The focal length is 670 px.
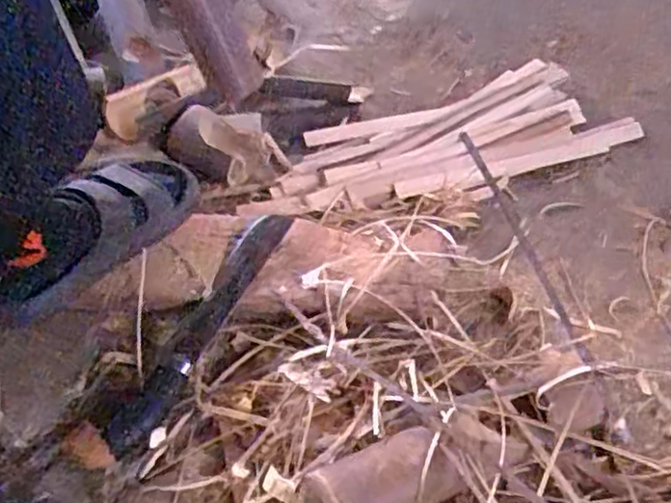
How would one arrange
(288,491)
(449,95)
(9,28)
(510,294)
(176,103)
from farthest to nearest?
(449,95) → (176,103) → (510,294) → (9,28) → (288,491)

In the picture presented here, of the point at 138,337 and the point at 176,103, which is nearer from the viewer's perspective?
the point at 138,337

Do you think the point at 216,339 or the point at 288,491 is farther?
the point at 216,339

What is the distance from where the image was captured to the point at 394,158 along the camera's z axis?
892mm

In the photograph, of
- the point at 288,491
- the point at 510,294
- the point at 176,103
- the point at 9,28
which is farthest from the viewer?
the point at 176,103

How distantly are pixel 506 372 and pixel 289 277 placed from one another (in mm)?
245

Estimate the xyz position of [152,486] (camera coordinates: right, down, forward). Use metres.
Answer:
(-0.169, 0.217, 0.619)

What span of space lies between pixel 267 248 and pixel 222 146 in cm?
19.1

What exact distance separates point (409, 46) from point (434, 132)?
0.217 meters

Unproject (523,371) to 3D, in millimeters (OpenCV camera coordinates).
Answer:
(185, 119, 660)

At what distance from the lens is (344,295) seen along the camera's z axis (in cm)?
71.3

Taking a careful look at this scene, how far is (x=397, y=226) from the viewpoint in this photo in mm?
814

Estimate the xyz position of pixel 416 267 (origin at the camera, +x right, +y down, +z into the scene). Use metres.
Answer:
(0.090, 0.018, 0.737)

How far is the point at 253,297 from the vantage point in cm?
71.6

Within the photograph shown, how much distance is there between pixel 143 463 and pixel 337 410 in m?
0.192

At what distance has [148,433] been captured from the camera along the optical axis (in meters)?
0.648

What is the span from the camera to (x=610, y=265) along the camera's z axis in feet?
2.681

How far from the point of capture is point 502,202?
85.4 centimetres

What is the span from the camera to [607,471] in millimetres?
636

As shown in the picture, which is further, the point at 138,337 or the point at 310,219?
the point at 310,219

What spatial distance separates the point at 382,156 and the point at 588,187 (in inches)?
11.04

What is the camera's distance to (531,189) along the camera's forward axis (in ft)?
2.934

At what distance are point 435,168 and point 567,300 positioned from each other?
0.771ft
